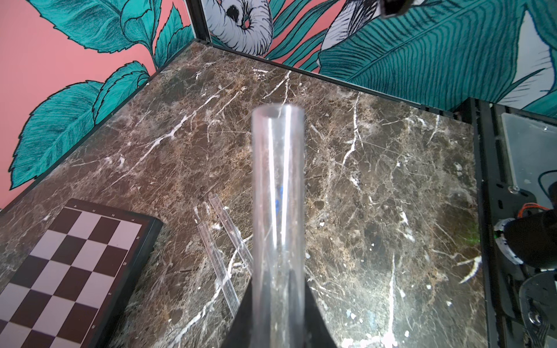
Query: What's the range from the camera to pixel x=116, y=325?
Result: 0.249 meters
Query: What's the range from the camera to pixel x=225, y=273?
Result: 0.279 meters
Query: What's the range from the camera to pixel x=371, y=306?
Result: 0.261 meters
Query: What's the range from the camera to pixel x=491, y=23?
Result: 0.352 meters
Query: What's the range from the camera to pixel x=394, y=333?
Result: 0.247 meters
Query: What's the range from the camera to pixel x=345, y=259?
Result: 0.289 meters
